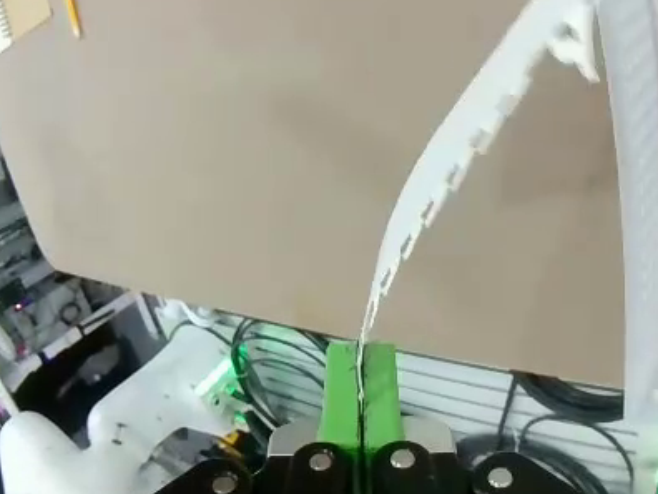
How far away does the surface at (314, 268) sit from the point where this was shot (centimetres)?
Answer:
52.4 cm
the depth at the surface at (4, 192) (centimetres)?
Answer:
218.6 cm
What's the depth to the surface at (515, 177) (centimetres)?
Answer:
36.2 cm
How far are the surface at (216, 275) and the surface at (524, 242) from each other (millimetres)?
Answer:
347 mm
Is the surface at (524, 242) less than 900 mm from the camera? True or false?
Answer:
true
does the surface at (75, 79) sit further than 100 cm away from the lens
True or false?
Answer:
false
